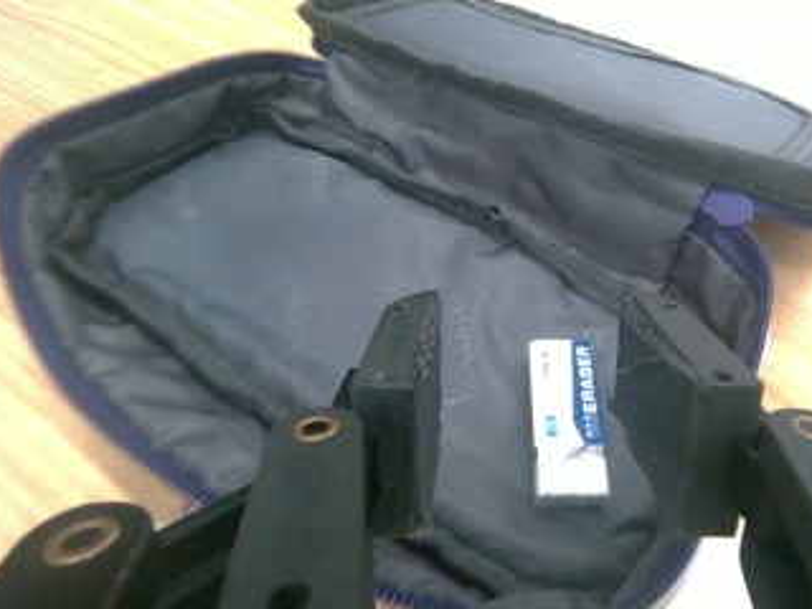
* **the eraser depth from viewpoint:** 14 centimeters
